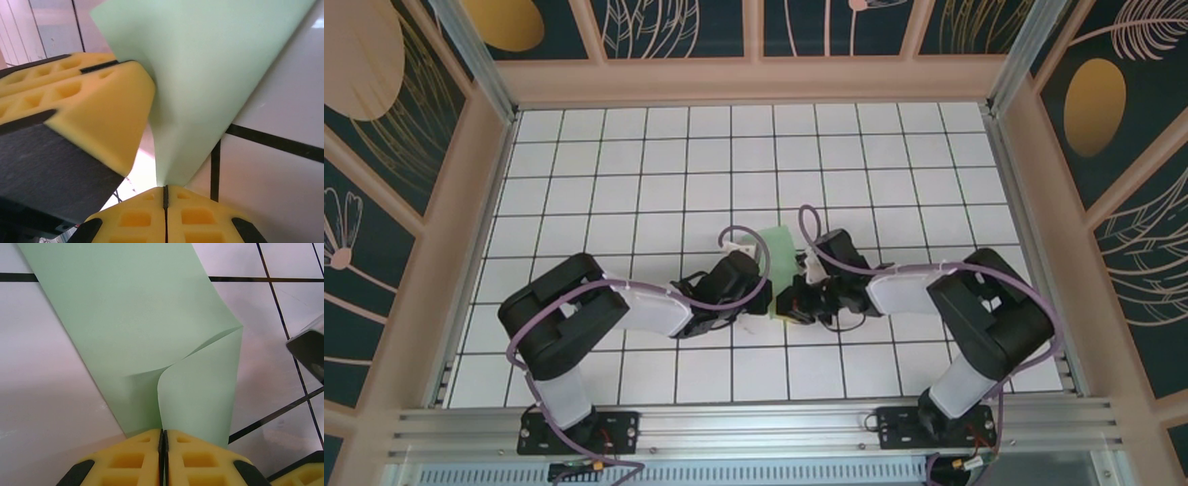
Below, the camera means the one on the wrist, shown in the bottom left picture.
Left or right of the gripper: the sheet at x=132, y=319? Looks like left.
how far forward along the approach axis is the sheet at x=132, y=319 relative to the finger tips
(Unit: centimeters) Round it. Roughly 3cm.
